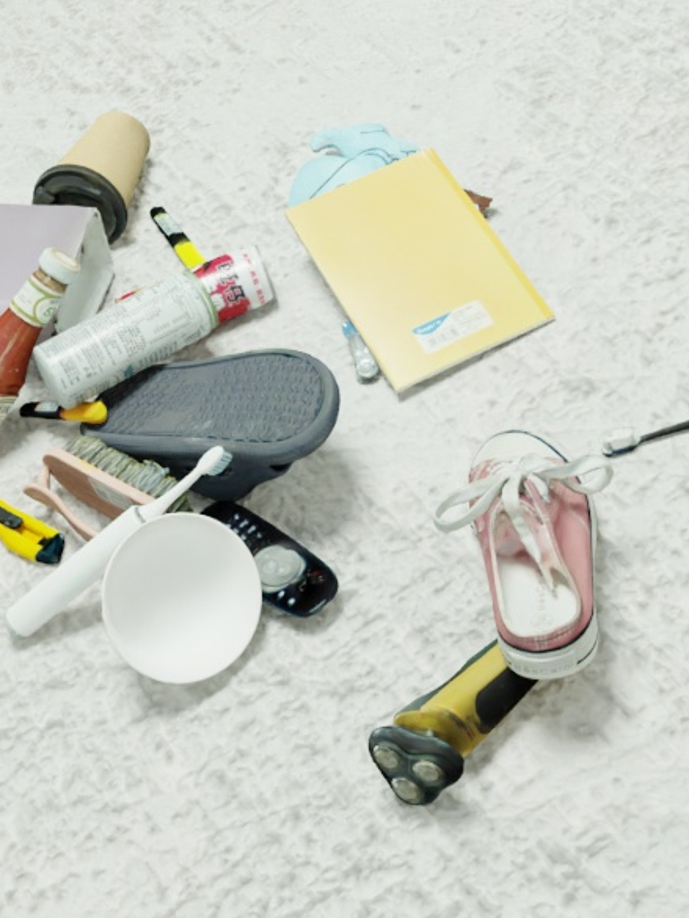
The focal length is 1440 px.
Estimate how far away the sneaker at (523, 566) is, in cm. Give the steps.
Edges: (524, 431), (524, 677)
Real span across the view ≈ 16.4 cm
Span in the image = 677 - 431 = 246 px
Depth = focal length * real span / span in the image = 1440 * 16.4 / 246 = 96.0 cm
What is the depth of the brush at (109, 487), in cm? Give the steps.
Edges: (24, 493), (176, 479)
Real span across the view ≈ 11.9 cm
Span in the image = sqrt((176 - 24)^2 + (493 - 479)^2) = 153 px
Depth = focal length * real span / span in the image = 1440 * 11.9 / 153 = 112.0 cm
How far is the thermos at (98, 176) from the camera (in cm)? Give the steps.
Edges: (126, 113), (79, 206)
Real span across the view ≈ 10.0 cm
Span in the image = sqrt((126 - 79)^2 + (206 - 113)^2) = 104 px
Depth = focal length * real span / span in the image = 1440 * 10.0 / 104 = 138.5 cm
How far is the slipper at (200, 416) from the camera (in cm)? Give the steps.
Edges: (92, 434), (340, 396)
Real span across the view ≈ 19.6 cm
Span in the image = sqrt((340 - 92)^2 + (434 - 396)^2) = 251 px
Depth = focal length * real span / span in the image = 1440 * 19.6 / 251 = 112.4 cm
